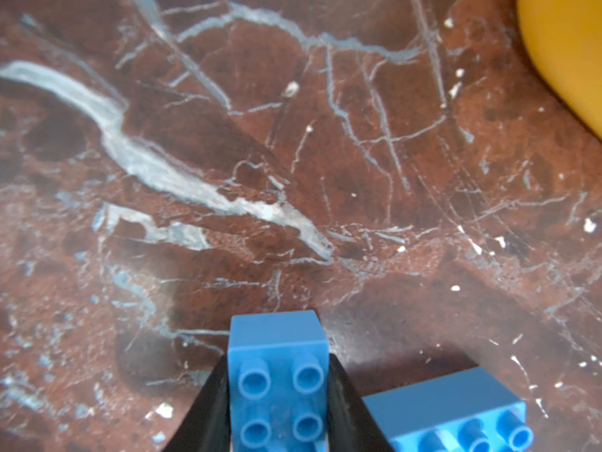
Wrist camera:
Operator: How far is pixel [512, 319] from where the picture was taken?
Robot: 4.8 inches
Operator: Checking: how far is pixel [380, 174] from my camera right now?
Robot: 3.8 inches
Operator: Estimate how far from the lens pixel [442, 134] is.
Robot: 3.9 inches
Operator: If I'm looking through this camera, how far away is pixel [233, 145]?
Robot: 3.2 inches
Operator: Tell me how far into the scene pixel [347, 135] sits, measured from the camera.
Robot: 3.6 inches
Operator: how far apart pixel [380, 174] and pixel [282, 405]
Robot: 3.2 inches
